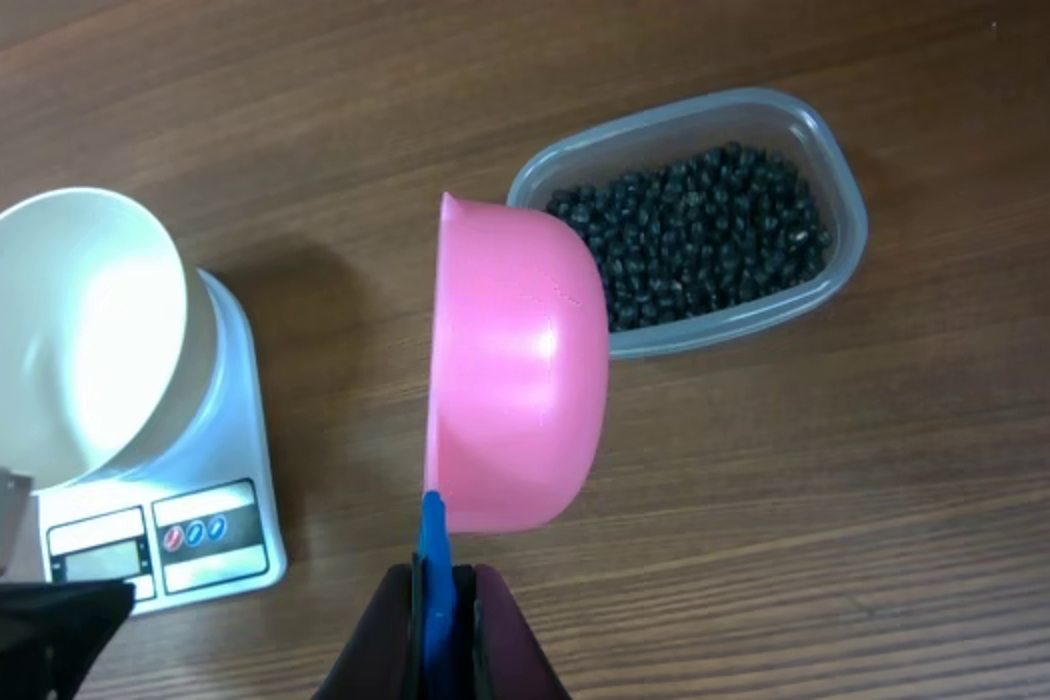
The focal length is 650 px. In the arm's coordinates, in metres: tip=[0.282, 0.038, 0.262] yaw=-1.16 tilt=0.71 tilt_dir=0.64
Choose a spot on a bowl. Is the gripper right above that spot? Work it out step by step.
Bowl: at (659, 137)
Going straight down, the gripper lands at: (540, 551)
Offset right in the image ≈ 0.070 m
Offset up in the image ≈ 0.208 m
Image right, in the arm's axes = (cos(yaw), sin(yaw)) = (cos(-1.16), sin(-1.16)) = (0.399, -0.917)
Image up, in the arm's axes = (-sin(yaw), cos(yaw)) = (0.917, 0.399)
Move = offset right × image right + offset up × image up = 0.070 × (0.399, -0.917) + 0.208 × (0.917, 0.399) = (0.219, 0.019) m
New position = tip + move = (0.282, 0.038) + (0.219, 0.019) = (0.501, 0.057) m
Length of the move = √(0.219² + 0.019²) = 0.220 m
Lined up (within 0.02 m)? 0.220 ≥ 0.02, so no
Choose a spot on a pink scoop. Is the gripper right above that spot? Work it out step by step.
Pink scoop: at (521, 361)
Going straight down, the gripper lands at: (540, 551)
Offset right in the image ≈ 0.012 m (measured parallel to the ground, though from here the point appears left of the landing spot)
Offset up in the image ≈ 0.036 m
Image right, in the arm's axes = (cos(yaw), sin(yaw)) = (cos(-1.16), sin(-1.16)) = (0.399, -0.917)
Image up, in the arm's axes = (-sin(yaw), cos(yaw)) = (0.917, 0.399)
Move = offset right × image right + offset up × image up = 0.012 × (0.399, -0.917) + 0.036 × (0.917, 0.399) = (0.038, 0.003) m
New position = tip + move = (0.282, 0.038) + (0.038, 0.003) = (0.320, 0.041) m
Length of the move = √(0.038² + 0.003²) = 0.038 m
Lined up (within 0.02 m)? 0.038 ≥ 0.02, so no
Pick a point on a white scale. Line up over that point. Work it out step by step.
White scale: at (165, 527)
Going straight down, the gripper lands at: (540, 551)
Offset right in the image ≈ -0.219 m
Offset up in the image ≈ 0.009 m
Image right, in the arm's axes = (cos(yaw), sin(yaw)) = (cos(-1.16), sin(-1.16)) = (0.399, -0.917)
Image up, in the arm's axes = (-sin(yaw), cos(yaw)) = (0.917, 0.399)
Move = offset right × image right + offset up × image up = -0.219 × (0.399, -0.917) + 0.009 × (0.917, 0.399) = (-0.079, 0.204) m
New position = tip + move = (0.282, 0.038) + (-0.079, 0.204) = (0.203, 0.242) m
Length of the move = √((-0.079)² + 0.204²) = 0.219 m
Lined up to begin with (within 0.02 m)? 0.219 ≥ 0.02, so no
